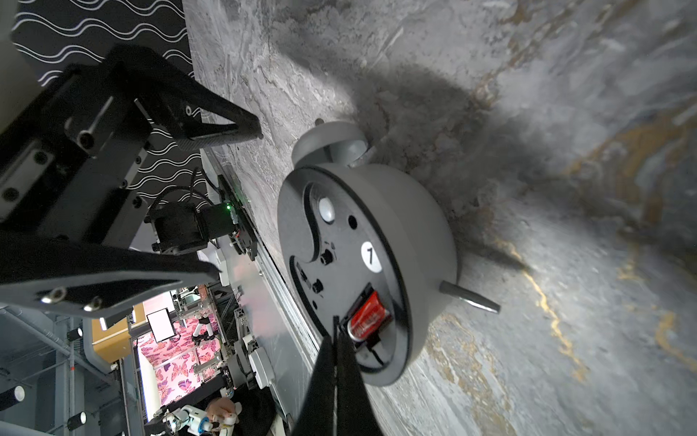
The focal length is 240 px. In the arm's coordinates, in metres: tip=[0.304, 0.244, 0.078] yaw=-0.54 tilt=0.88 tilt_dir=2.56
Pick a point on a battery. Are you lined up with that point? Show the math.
Battery: at (367, 315)
Spot straight below the gripper: (384, 316)
Error right in the image ≈ -0.009 m
Error up in the image ≈ -0.006 m
Image right, in the arm's axes = (cos(yaw), sin(yaw)) = (cos(-0.54), sin(-0.54)) = (0.858, -0.514)
Image up, in the arm's axes = (-sin(yaw), cos(yaw)) = (0.514, 0.858)
Move = error right × image right + error up × image up = -0.009 × (0.858, -0.514) + (-0.006) × (0.514, 0.858) = (-0.011, -0.001) m
Goal = tip + move = (0.304, 0.244) + (-0.011, -0.001) = (0.293, 0.243) m
Distance to move = √((-0.011)² + (-0.001)²) = 0.011 m
Lined up (within 0.02 m)? 0.011 < 0.02, so yes
